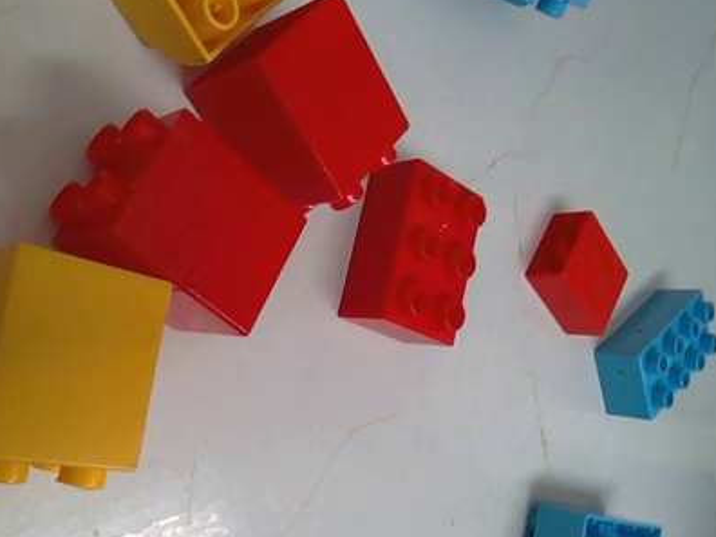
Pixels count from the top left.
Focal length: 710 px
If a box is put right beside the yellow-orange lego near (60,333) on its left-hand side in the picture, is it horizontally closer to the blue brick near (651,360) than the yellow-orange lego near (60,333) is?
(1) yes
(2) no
2
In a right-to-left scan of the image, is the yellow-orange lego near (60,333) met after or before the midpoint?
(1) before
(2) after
2
